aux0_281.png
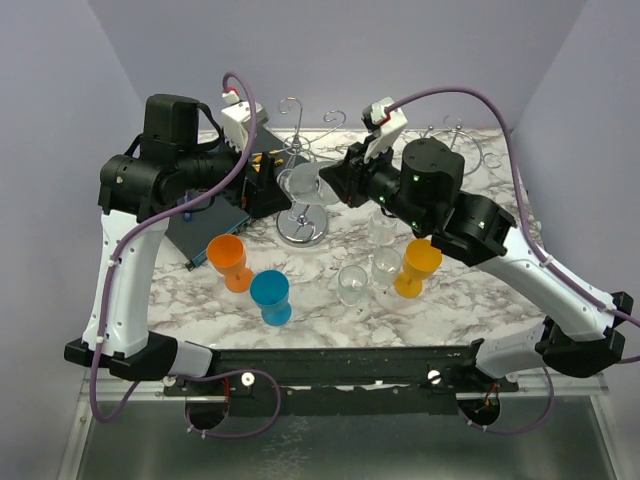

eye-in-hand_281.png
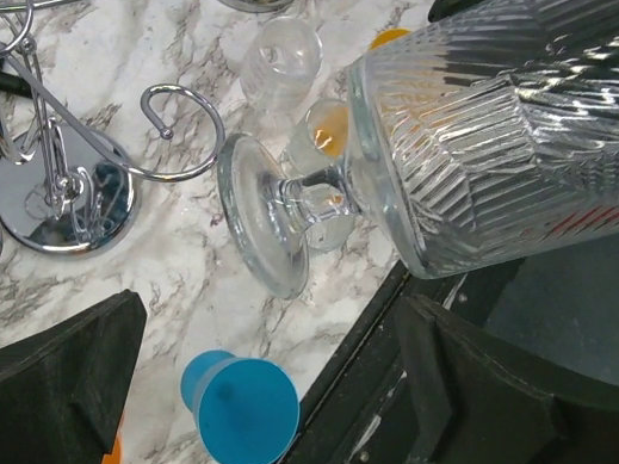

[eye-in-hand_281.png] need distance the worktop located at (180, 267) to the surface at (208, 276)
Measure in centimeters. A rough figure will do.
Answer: about 3 centimeters
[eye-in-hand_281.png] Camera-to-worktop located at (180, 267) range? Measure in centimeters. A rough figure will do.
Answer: about 52 centimeters
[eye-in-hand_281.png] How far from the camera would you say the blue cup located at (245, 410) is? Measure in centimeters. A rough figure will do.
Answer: about 38 centimeters
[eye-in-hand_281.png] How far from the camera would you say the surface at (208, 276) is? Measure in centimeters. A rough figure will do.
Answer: about 53 centimeters
